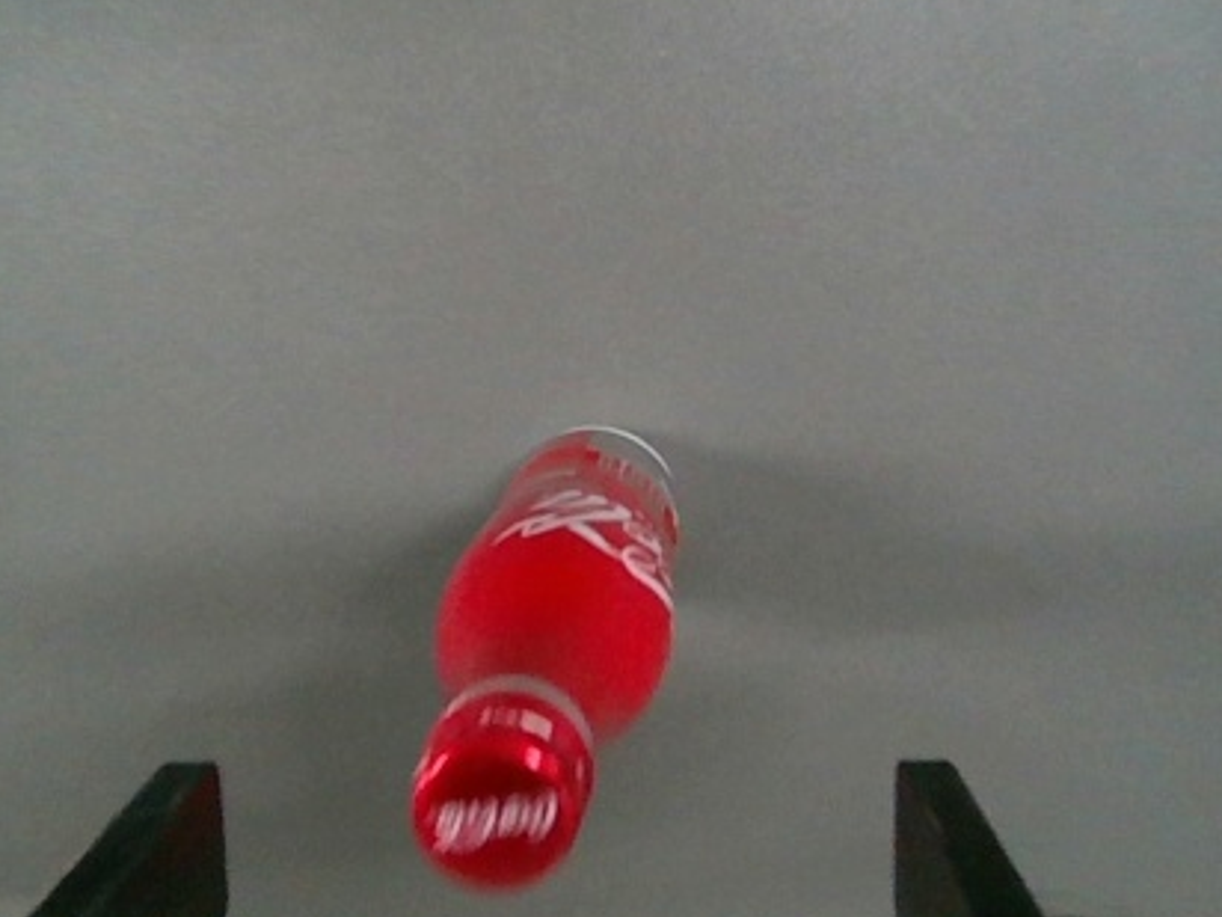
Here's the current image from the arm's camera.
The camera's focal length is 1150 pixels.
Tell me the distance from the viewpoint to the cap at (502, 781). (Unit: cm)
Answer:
About 16.1cm
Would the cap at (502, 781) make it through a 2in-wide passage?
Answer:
Yep
